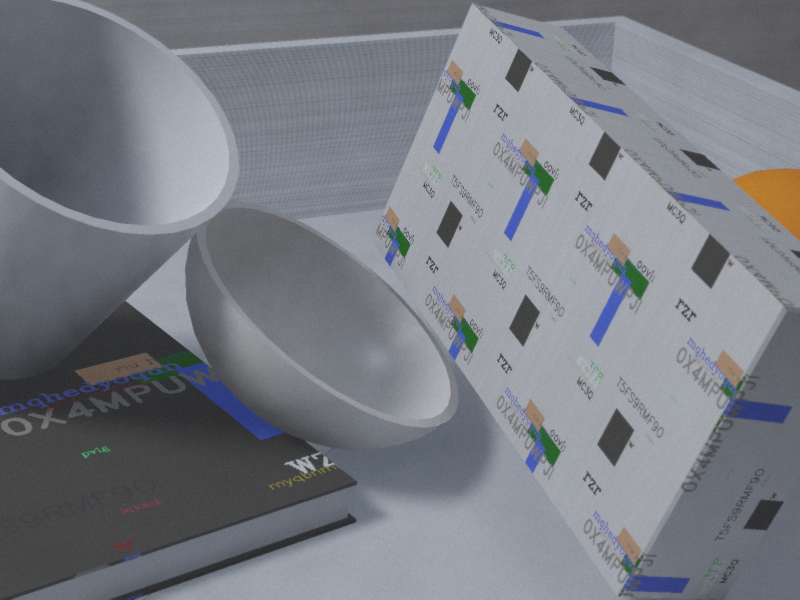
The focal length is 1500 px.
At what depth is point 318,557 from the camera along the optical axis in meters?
0.386

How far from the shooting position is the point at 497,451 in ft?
1.441

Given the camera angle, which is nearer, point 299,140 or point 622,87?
point 622,87

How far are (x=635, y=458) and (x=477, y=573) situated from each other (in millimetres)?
54

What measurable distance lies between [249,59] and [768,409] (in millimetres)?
303

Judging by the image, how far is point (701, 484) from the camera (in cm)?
34.3

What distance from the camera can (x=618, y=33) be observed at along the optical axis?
634 mm

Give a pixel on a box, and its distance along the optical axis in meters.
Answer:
(605,304), 0.374 meters

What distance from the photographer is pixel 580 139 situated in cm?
39.2

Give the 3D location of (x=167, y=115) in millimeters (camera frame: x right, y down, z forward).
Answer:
(-67, -53, 429)

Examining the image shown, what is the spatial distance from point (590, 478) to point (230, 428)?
0.108m

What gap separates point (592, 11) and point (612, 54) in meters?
0.369

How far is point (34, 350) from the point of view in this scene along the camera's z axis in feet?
1.353

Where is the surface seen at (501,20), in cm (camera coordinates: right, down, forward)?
(3.0, -8.3, 44.3)

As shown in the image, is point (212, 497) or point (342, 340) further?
point (342, 340)

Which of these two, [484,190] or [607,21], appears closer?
[484,190]

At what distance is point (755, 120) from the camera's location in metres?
0.553

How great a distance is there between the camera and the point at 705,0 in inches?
40.17
